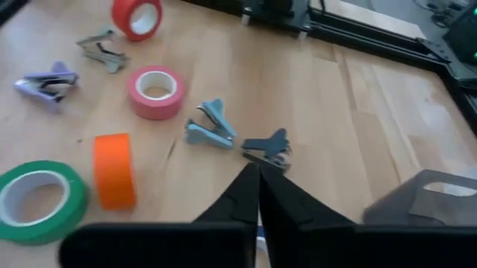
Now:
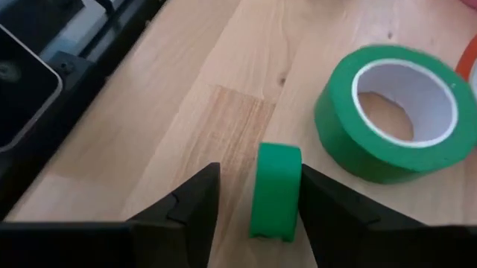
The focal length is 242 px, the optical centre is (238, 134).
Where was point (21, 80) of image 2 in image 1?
out of view
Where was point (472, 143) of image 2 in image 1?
[69, 214]
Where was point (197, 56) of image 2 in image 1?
out of view
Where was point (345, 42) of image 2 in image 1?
[46, 149]
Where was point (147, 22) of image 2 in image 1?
out of view
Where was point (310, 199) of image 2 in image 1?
on the gripper
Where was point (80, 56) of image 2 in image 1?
out of view
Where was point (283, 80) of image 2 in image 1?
out of view
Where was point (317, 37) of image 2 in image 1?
[24, 148]
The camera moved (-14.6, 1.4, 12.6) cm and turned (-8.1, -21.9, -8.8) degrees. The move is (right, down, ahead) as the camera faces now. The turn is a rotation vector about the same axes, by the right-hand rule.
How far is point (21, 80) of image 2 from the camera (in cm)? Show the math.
In image 1: out of view, so can't triangulate
Estimated depth ≈ 10.1 cm
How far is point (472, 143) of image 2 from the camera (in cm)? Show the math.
In image 1: (69, 214)
Lens distortion: small
Without the rotation = (69, 214) rotated by (8.1, 21.9, 8.8) degrees = (179, 152)
Shift in x = 179 − 472 = -293 px
Pixels from centre = 179 − 238 = -59 px
Depth = (focal length × move right − pixels from centre × move ahead) / shift = (242 × (-14.6) − (-59) × 12.6) / (-293) = (-3533.2 − (-743.4)) / (-293) = -2789.8 / (-293) = 9.5 cm
